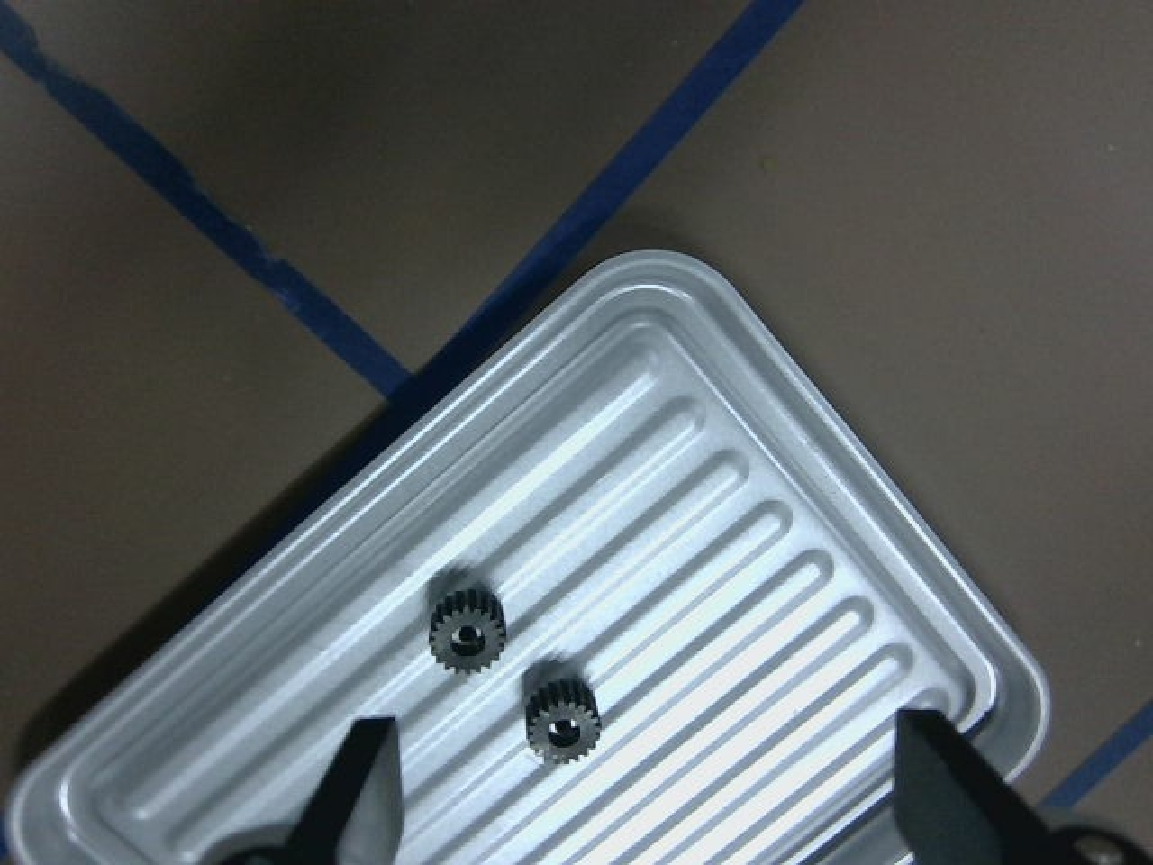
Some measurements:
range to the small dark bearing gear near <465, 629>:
237 mm
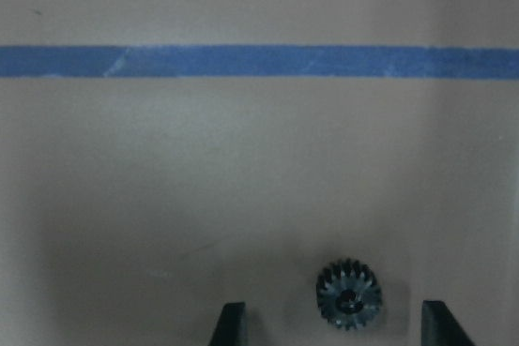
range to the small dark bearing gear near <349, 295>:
164 mm
